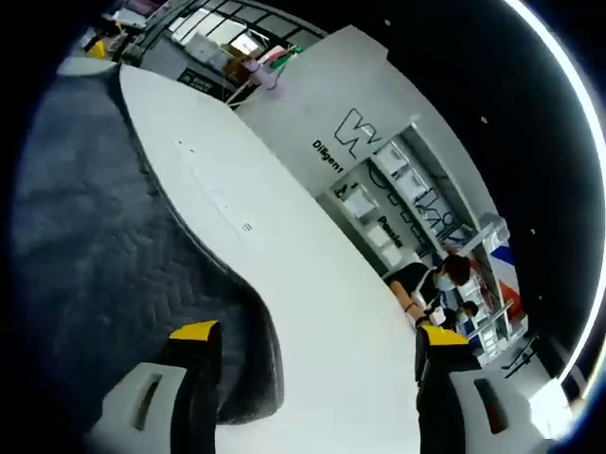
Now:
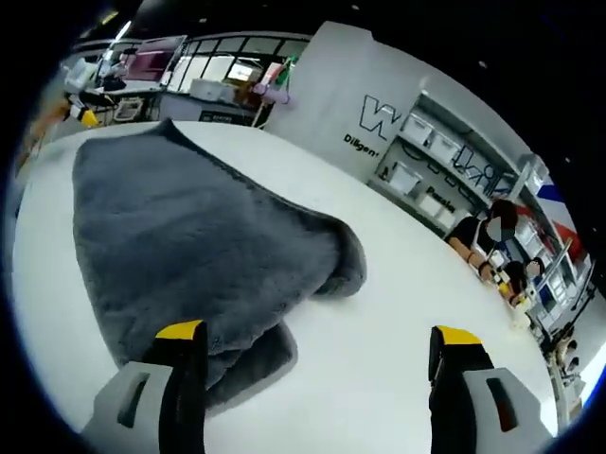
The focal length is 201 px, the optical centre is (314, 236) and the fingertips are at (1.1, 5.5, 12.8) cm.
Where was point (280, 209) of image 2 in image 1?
[178, 246]
